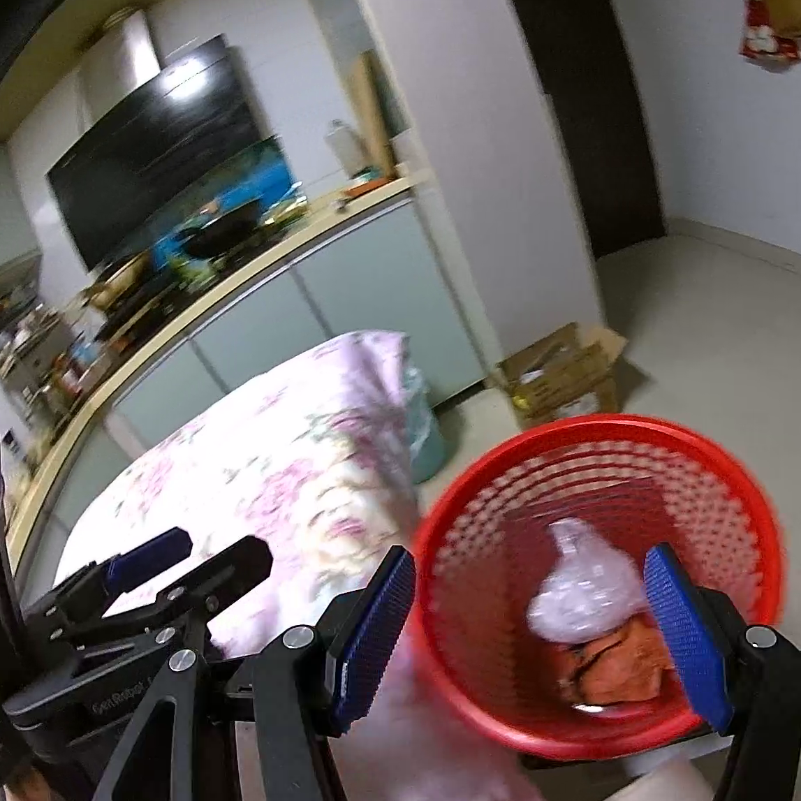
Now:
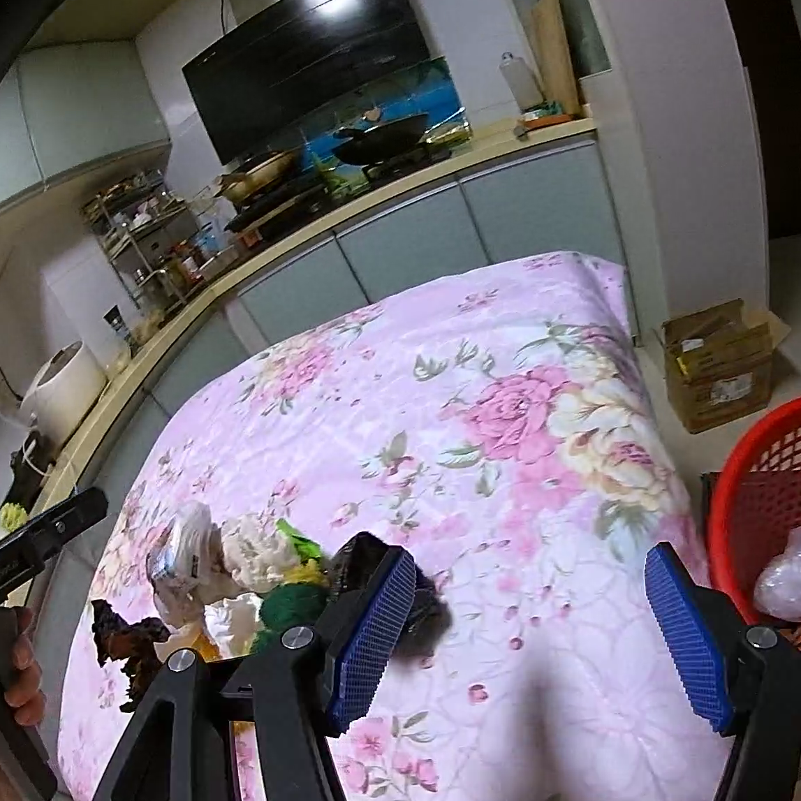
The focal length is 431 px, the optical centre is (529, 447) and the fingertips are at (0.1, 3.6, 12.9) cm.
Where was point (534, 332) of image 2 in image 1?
[301, 426]
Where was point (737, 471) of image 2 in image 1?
[437, 525]
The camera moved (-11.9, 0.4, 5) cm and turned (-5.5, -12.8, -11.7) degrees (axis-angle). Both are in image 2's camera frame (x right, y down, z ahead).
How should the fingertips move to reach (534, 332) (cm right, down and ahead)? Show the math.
Same point in image 1: (301, 426)
Lens distortion: too large to triangulate
Depth ≈ 33.4 cm
Right of the camera ≈ 0.4 cm
Down from the camera ≈ -9.1 cm
Offset = (right, down, depth) − fingertips = (0.4, -9.1, 33.4) − (0.1, 3.6, 12.9) = (0.3, -12.7, 20.5) cm
Between the fingers? no
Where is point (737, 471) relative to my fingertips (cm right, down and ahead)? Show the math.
Same point in image 1: (437, 525)
Lens distortion: too large to triangulate
Depth ≈ 21.3 cm
Right of the camera ≈ 11.2 cm
Down from the camera ≈ 1.3 cm
Offset = (right, down, depth) − fingertips = (11.2, 1.3, 21.3) − (0.1, 3.6, 12.9) = (11.1, -2.3, 8.4) cm
Between the fingers? no
